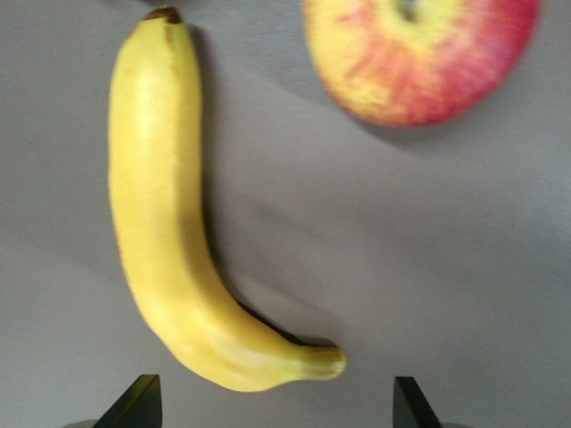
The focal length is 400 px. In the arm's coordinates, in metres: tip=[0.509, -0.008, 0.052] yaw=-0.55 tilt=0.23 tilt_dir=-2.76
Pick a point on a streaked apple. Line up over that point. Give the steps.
Streaked apple: pixel (422, 57)
Spot straight below the gripper: (298, 330)
Gap right in the image ~ 0.050 m
Gap up in the image ~ 0.126 m
Image right, in the arm's axes = (cos(yaw), sin(yaw)) = (cos(-0.55), sin(-0.55)) = (0.853, -0.523)
Image up, in the arm's axes = (-sin(yaw), cos(yaw)) = (0.523, 0.853)
Move = gap right * image right + gap up * image up = 0.050 * (0.853, -0.523) + 0.126 * (0.523, 0.853) = (0.109, 0.081) m
New position = tip + move = (0.509, -0.008) + (0.109, 0.081) = (0.618, 0.073) m
Length of the move = sqrt(0.109**2 + 0.081**2) = 0.136 m
Lined up already (within 0.02 m)? 0.136 >= 0.02, so no
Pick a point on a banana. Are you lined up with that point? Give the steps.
Banana: pixel (162, 223)
Spot straight below the gripper: (298, 330)
Gap right in the image ~ -0.056 m
Gap up in the image ~ 0.068 m
Image right, in the arm's axes = (cos(yaw), sin(yaw)) = (cos(-0.55), sin(-0.55)) = (0.853, -0.523)
Image up, in the arm's axes = (-sin(yaw), cos(yaw)) = (0.523, 0.853)
Move = gap right * image right + gap up * image up = -0.056 * (0.853, -0.523) + 0.068 * (0.523, 0.853) = (-0.012, 0.087) m
New position = tip + move = (0.509, -0.008) + (-0.012, 0.087) = (0.497, 0.079) m
Length of the move = sqrt((-0.012)**2 + 0.087**2) = 0.088 m
Lined up (within 0.02 m)? 0.088 >= 0.02, so no
